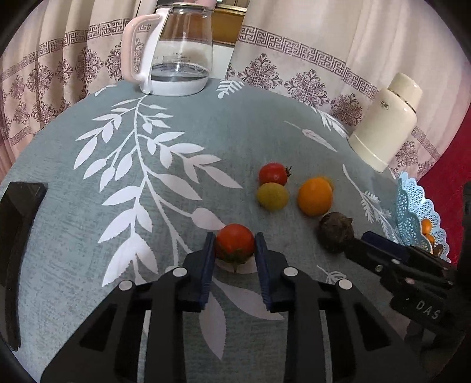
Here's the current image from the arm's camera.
Q: Say the depth of the tablecloth seen at 88,230. (Unit: inches) Digits only.
A: 4.1
Q: Ignore everything else; how wide is the red tomato seen at 235,242? (Unit: inches) Digits only.
A: 1.1
